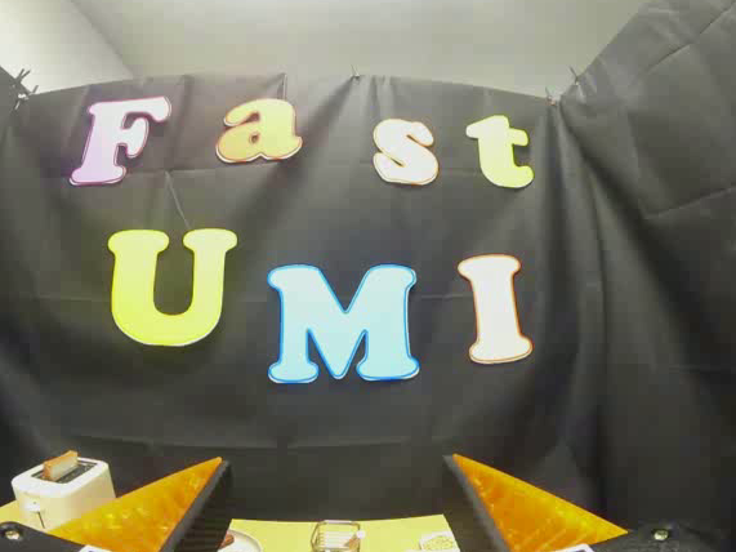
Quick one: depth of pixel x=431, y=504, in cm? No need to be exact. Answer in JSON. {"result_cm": 83}
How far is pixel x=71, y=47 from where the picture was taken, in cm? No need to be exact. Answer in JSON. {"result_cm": 193}
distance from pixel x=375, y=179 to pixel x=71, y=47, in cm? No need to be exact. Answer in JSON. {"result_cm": 270}
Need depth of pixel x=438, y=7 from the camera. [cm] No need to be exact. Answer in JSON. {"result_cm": 200}
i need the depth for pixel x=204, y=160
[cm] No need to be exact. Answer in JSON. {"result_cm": 104}
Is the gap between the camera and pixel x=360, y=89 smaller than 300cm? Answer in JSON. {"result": true}
